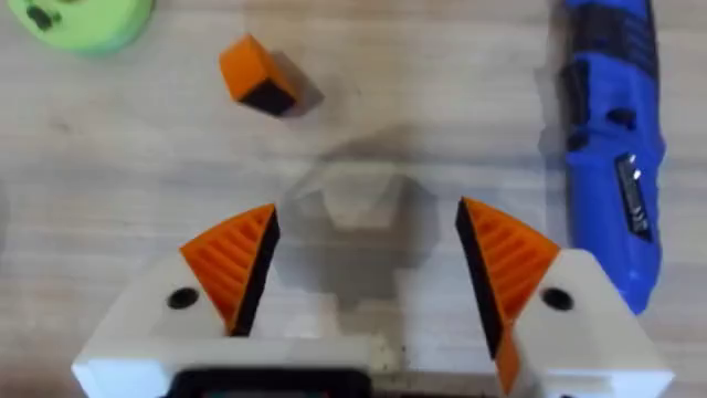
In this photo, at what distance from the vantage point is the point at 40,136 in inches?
10.93

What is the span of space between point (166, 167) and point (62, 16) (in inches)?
4.28

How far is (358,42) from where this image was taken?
0.267 meters

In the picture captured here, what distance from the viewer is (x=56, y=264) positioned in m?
0.286

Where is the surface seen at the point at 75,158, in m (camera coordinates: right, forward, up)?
(-0.195, 0.279, 0.024)

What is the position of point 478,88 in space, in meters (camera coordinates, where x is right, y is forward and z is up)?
(0.080, 0.268, 0.069)

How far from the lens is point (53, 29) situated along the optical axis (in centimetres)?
25.1

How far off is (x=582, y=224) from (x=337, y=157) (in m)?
0.161

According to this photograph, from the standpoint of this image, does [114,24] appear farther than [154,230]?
No

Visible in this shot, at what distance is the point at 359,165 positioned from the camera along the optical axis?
275 millimetres

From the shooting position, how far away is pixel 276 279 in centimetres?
28.4

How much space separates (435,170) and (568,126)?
0.302 ft

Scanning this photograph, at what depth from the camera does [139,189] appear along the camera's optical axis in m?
0.280

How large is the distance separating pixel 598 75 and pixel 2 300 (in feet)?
1.388

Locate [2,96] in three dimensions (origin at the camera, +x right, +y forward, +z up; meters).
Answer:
(-0.242, 0.275, 0.066)

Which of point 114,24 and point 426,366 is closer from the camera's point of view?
point 114,24

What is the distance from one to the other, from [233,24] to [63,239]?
0.192 m

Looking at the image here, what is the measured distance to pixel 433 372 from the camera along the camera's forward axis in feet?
0.941

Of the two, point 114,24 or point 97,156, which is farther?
point 97,156

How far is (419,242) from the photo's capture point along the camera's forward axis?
0.279m

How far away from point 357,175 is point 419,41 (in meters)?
0.097
